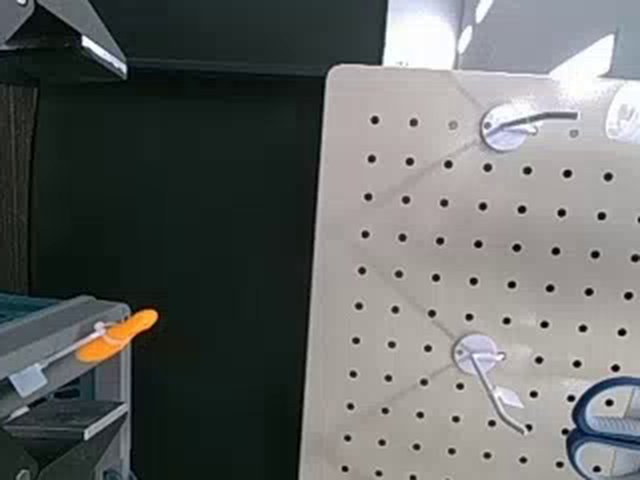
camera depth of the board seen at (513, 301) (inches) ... 13
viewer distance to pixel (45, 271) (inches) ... 16
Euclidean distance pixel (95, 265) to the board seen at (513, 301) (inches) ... 14
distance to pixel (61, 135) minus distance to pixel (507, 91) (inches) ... 3
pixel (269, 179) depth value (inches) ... 14
